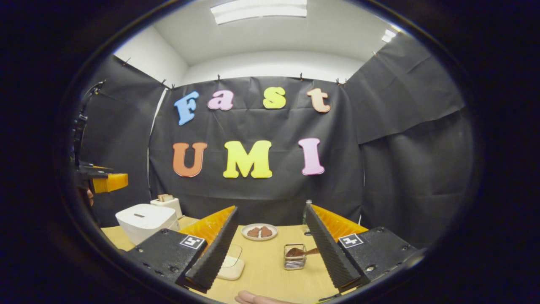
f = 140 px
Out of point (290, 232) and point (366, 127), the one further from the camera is point (366, 127).
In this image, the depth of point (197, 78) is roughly fifty-three inches.
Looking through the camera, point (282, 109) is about forty-two inches away.
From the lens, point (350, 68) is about fifty-one inches away.
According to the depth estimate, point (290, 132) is forty inches from the camera.
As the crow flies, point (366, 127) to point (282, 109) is twenty-nine inches.
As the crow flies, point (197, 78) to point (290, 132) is sixty-one inches.
